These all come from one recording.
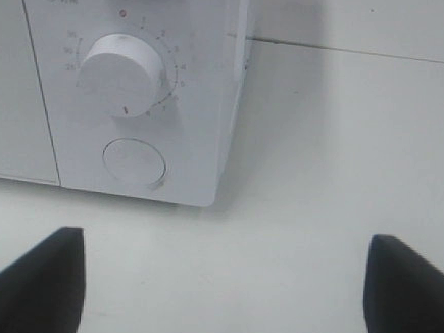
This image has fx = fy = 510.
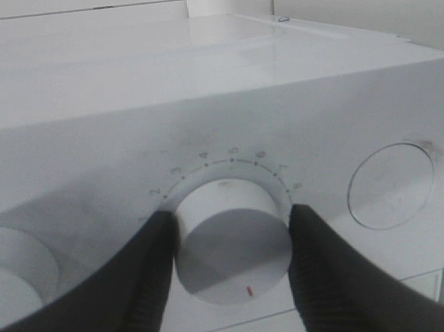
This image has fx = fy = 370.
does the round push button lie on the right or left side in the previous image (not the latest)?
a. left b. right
a.

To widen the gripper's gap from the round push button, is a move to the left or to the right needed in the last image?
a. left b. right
a.

